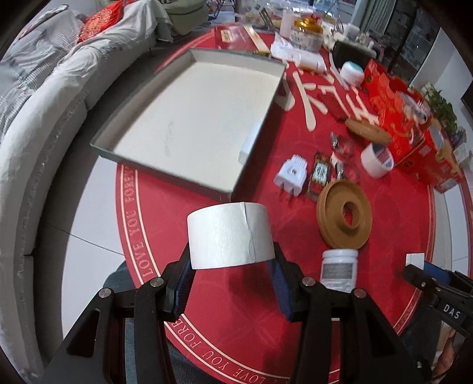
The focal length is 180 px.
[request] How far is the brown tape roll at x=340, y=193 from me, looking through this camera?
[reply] The depth is 7.2 inches.
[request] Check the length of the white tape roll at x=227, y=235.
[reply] around 1.7 inches
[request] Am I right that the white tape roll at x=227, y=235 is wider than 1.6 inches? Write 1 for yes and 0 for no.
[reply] 0
